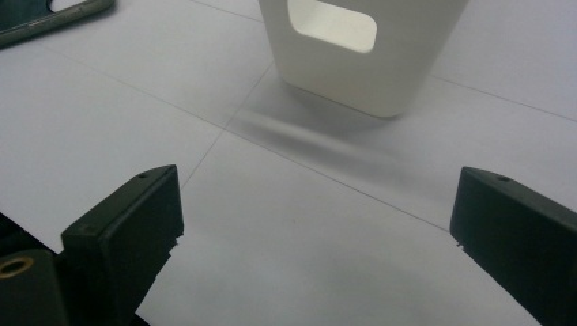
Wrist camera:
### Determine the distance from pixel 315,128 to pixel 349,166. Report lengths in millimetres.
They're about 32 mm apart.

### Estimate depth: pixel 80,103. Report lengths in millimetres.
Depth: 210 mm.

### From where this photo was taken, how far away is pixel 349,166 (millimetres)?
172 mm, roughly.

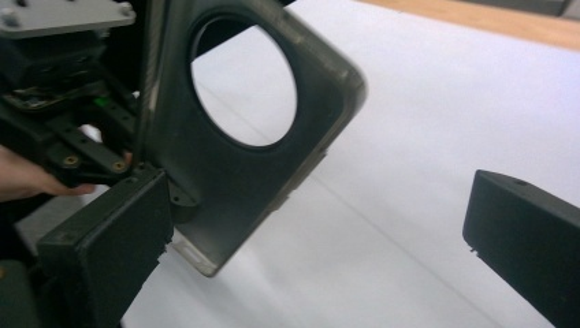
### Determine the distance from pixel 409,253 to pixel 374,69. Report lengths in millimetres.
They're about 240 mm apart.

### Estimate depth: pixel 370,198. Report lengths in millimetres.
Depth: 259 mm.

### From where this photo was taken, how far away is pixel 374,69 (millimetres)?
373 mm, roughly.

